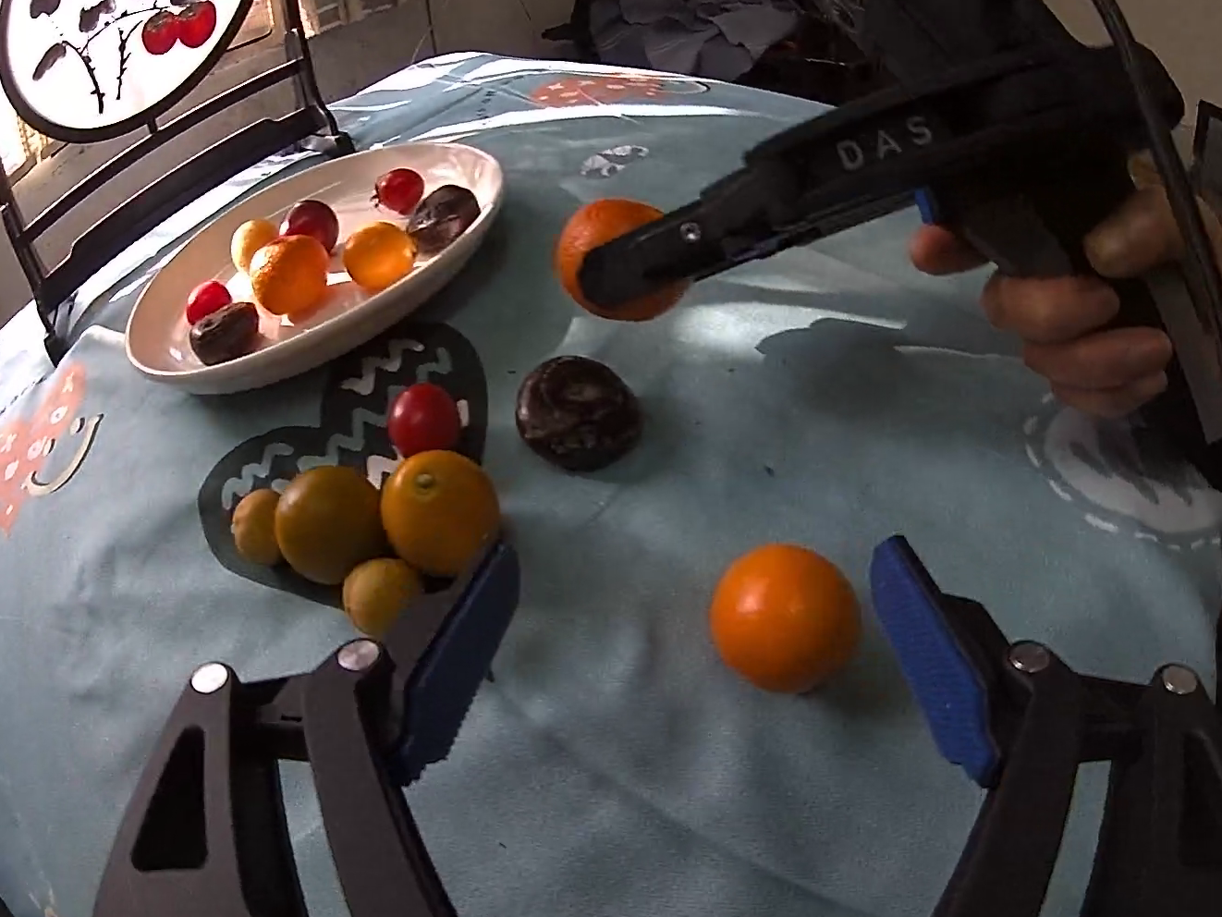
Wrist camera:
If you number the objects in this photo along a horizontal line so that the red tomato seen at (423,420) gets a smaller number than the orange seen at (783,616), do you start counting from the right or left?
left
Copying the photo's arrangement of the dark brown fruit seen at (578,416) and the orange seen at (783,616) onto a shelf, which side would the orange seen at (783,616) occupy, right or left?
right
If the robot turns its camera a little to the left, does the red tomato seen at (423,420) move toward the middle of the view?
yes
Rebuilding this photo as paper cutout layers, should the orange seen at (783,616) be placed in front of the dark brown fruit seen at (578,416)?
yes
